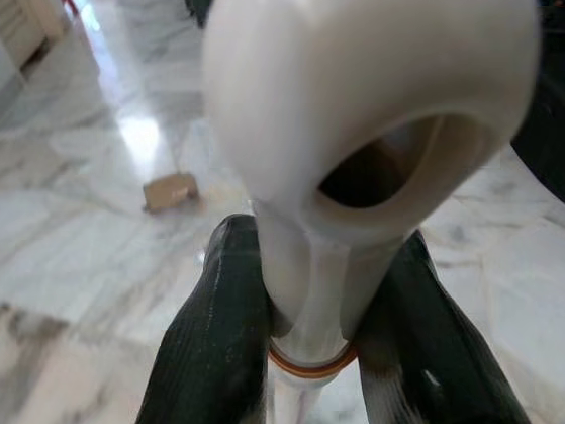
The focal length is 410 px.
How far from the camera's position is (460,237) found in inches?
39.92

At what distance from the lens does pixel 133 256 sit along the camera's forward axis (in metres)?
1.098

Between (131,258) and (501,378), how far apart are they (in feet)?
3.670

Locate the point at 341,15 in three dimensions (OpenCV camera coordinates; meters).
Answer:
(0.007, -0.025, 0.052)

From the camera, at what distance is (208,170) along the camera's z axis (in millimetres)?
1335

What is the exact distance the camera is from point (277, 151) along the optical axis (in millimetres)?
63

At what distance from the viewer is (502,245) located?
3.220 ft

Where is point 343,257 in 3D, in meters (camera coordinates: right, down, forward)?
(0.009, 0.007, 0.063)

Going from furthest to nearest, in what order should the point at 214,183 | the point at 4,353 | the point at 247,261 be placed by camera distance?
the point at 214,183, the point at 4,353, the point at 247,261

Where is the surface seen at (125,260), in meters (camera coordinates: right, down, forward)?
(-0.416, 0.128, 1.089)

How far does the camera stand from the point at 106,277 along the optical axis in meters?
1.056

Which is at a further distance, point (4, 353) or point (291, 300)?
point (4, 353)

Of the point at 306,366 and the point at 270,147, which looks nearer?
the point at 270,147

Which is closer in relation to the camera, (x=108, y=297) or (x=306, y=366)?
(x=306, y=366)

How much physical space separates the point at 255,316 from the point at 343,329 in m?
0.021

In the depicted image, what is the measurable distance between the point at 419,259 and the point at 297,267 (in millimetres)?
29

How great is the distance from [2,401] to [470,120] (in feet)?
3.596

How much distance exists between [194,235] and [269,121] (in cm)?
109.8

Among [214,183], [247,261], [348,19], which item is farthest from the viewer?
[214,183]

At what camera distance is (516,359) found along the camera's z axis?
811 millimetres

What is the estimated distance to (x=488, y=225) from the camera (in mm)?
1034

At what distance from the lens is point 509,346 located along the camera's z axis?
82.7 centimetres

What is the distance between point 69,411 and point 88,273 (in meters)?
0.351
